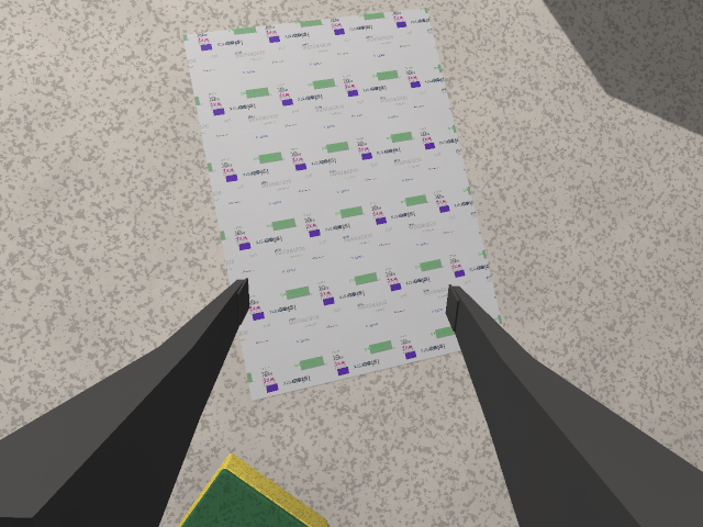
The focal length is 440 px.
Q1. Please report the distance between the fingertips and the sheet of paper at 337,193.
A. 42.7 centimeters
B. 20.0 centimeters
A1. B

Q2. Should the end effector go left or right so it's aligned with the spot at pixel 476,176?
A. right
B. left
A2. A

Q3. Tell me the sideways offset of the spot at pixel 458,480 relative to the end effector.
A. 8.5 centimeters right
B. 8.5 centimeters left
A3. A

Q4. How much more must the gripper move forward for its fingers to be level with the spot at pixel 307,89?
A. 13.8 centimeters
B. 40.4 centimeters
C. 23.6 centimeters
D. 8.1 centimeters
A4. C

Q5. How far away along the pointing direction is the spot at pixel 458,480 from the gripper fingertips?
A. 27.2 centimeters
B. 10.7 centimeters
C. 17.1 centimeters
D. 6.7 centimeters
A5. B

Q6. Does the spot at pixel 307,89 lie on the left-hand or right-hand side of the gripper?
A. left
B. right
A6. A

